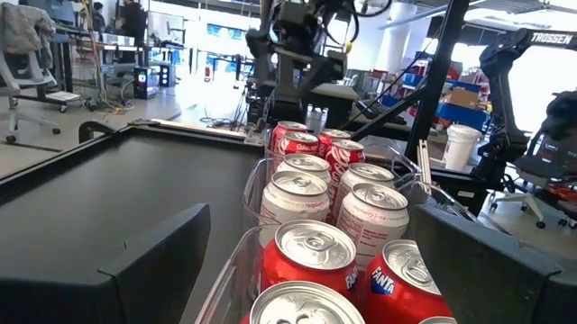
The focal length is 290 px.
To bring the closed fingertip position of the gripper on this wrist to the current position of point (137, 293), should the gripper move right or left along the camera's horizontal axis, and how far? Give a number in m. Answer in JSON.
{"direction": "left", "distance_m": 0.044}

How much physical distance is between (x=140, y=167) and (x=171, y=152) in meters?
0.128

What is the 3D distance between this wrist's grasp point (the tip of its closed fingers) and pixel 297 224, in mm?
105

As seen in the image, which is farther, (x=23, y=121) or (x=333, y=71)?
(x=23, y=121)

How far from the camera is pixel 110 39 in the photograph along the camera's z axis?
3520 mm

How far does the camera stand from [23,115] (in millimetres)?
2688

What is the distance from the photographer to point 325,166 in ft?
1.113

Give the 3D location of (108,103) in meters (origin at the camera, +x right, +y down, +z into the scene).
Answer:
(-2.208, -0.749, 3.511)

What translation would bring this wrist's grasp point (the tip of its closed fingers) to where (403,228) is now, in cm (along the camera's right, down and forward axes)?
(9.5, 4.0, 16.1)

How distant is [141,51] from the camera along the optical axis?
3.838 m

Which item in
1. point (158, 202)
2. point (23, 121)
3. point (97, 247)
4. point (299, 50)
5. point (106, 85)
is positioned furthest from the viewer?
point (106, 85)

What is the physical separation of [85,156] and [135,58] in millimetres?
3908

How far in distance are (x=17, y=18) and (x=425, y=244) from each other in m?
3.648

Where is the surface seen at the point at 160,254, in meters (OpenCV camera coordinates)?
(-0.033, 0.023, 0.073)

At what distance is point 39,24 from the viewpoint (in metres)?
2.740

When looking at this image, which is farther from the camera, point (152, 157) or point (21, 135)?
point (21, 135)

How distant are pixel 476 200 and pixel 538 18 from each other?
407.6 centimetres

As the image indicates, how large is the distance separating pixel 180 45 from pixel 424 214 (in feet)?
14.723

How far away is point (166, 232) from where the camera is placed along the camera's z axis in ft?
0.256

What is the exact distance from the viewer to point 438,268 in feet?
0.297

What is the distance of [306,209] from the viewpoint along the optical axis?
0.851ft

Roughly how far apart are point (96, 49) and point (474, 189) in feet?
13.329

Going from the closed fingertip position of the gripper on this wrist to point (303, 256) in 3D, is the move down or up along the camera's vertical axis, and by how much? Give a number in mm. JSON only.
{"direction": "down", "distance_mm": 38}

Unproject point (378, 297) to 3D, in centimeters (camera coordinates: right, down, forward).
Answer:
(5.9, 9.0, 19.6)

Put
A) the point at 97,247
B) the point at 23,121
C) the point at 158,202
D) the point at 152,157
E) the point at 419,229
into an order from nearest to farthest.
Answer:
1. the point at 419,229
2. the point at 97,247
3. the point at 158,202
4. the point at 152,157
5. the point at 23,121

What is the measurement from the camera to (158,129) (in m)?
0.770
